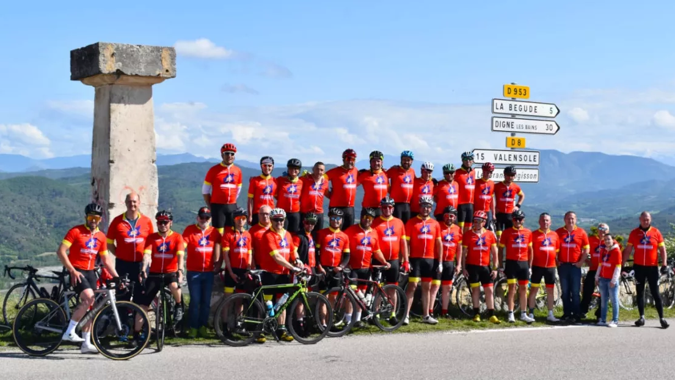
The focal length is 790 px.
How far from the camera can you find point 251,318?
10406 millimetres

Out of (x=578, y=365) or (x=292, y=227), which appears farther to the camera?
(x=292, y=227)

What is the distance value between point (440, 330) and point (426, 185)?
2.57 meters

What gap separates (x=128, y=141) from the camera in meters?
11.6

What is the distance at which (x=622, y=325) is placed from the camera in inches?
510

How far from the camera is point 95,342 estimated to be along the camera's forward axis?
9.42 meters

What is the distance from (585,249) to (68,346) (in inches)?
323

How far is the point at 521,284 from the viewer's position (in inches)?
510

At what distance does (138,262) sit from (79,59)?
10.8 ft

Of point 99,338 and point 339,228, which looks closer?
point 99,338

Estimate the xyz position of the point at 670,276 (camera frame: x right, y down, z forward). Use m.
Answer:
(6.51, 1.69, 15.43)

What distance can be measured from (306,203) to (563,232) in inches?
175

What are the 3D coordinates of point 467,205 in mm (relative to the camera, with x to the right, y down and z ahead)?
(2274, 268, 13851)

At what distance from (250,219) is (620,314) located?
6.97 meters

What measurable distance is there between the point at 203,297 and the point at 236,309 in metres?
0.71

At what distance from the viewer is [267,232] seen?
35.1ft

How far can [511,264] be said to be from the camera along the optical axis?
1294 cm

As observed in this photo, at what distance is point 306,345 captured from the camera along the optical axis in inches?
410

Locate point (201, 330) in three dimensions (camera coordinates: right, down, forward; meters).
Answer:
(-1.85, 1.91, 10.77)

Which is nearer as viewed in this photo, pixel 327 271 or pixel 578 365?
pixel 578 365

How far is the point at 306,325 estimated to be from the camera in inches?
424
